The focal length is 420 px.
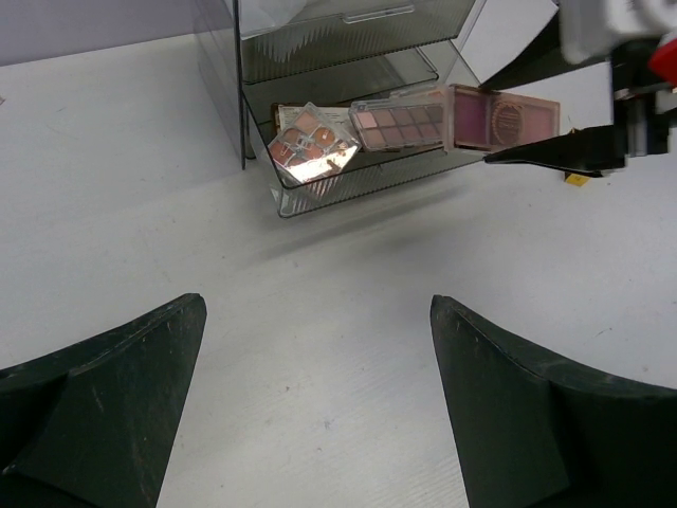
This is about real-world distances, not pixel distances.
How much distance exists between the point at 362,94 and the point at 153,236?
0.26 meters

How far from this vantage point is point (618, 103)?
7.83 inches

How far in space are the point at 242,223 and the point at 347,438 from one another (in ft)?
0.74

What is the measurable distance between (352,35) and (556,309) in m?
0.34

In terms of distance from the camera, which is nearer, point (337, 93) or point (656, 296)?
point (337, 93)

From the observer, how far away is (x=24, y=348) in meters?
0.34

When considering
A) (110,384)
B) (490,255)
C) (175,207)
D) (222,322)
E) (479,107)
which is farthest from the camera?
(490,255)

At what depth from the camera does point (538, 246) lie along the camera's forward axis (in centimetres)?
46.6

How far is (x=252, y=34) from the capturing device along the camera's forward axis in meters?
0.32

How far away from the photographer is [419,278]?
0.42 m

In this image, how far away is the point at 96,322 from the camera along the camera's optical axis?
359mm

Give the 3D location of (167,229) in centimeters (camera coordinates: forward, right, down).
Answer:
(40.7, -16.0, -2.8)

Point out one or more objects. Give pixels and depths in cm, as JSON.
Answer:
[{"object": "open drawer", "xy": [349, 182], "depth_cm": 36.2}]

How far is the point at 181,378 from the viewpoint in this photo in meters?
0.13

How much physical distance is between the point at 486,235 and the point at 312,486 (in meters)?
0.31

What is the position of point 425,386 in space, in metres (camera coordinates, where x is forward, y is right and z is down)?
(0.377, 0.087, 0.117)

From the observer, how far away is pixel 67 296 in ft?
1.19

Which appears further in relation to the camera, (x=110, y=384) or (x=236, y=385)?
(x=236, y=385)
